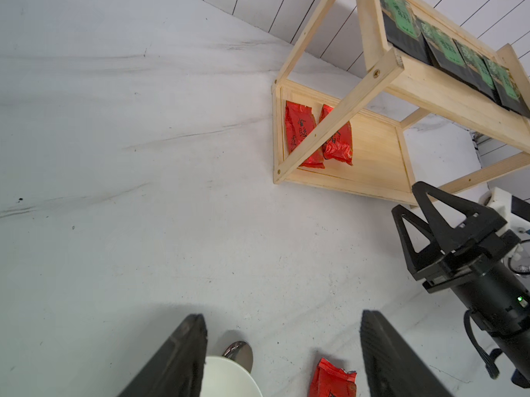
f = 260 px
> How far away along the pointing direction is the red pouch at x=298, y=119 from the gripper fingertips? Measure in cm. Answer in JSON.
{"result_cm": 32}
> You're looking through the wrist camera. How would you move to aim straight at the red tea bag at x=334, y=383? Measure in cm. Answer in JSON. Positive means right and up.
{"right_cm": 7, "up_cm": -24}
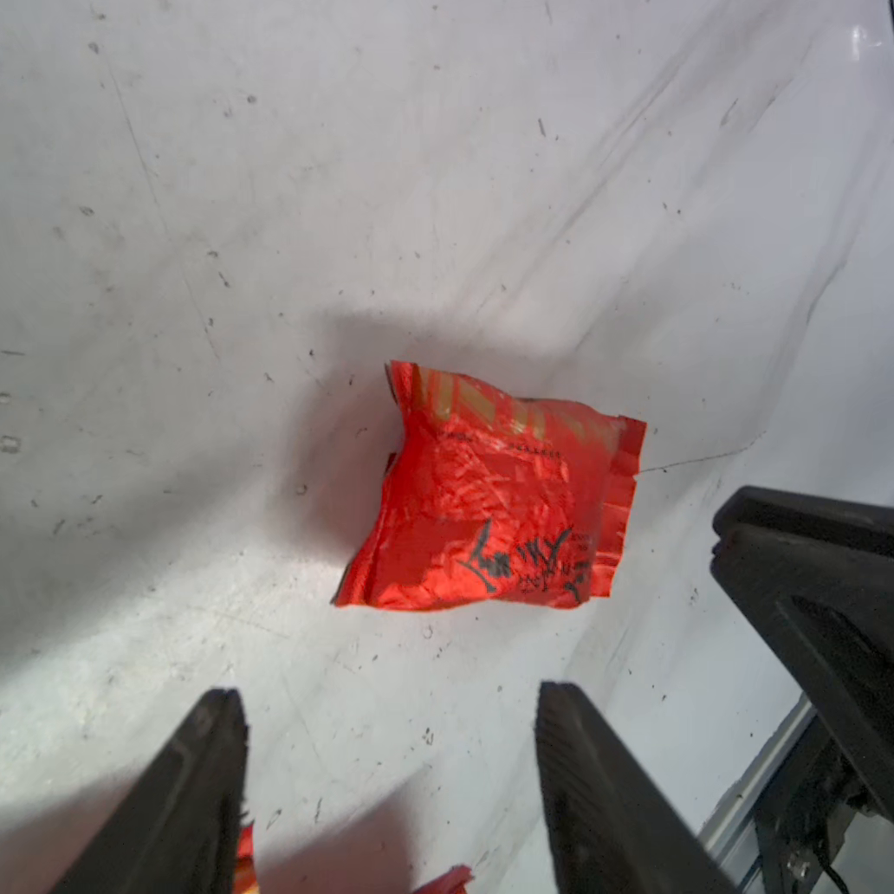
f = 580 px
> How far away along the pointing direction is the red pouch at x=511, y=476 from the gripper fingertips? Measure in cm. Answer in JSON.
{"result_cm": 5}
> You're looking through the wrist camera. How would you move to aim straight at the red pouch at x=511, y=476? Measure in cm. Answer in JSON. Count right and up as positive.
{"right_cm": 3, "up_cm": 1}
